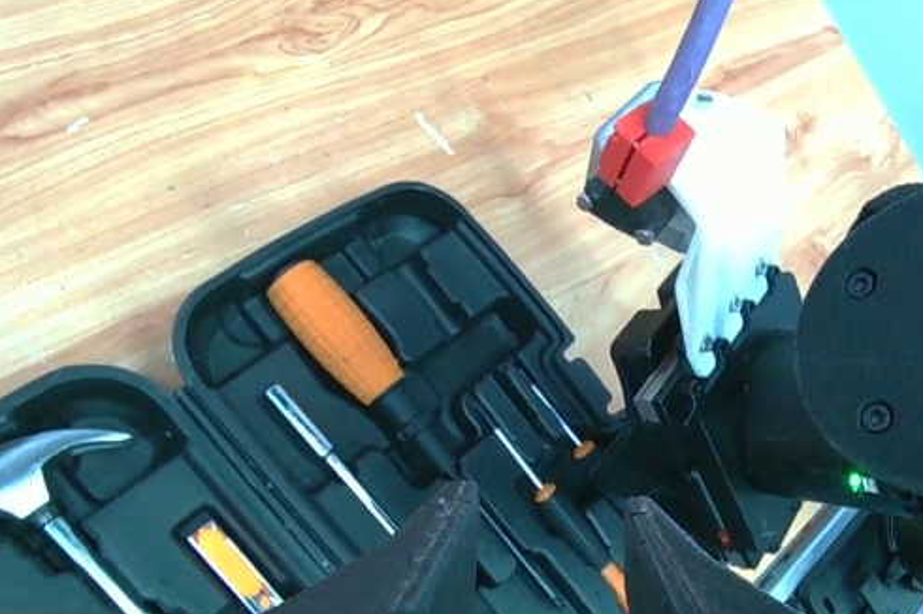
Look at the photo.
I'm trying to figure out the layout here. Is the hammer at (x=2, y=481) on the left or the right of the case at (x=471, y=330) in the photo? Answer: left
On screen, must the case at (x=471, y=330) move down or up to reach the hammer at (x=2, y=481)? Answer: down
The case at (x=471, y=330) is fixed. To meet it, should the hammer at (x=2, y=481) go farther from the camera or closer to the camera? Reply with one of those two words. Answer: farther
